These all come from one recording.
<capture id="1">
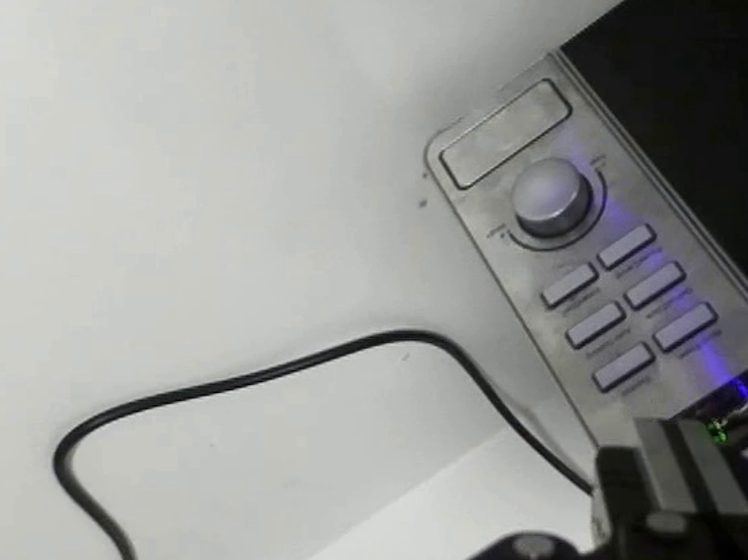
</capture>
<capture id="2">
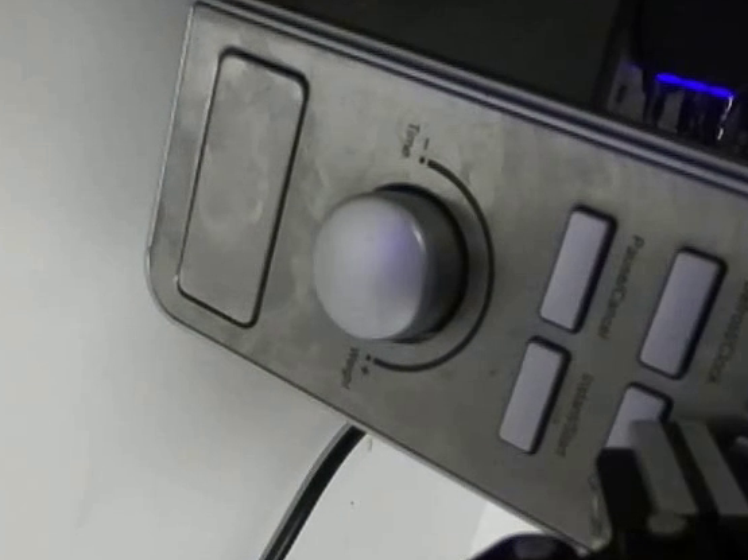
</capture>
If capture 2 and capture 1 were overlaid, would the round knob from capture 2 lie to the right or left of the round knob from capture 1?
left
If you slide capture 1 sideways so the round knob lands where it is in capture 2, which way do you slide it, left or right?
left
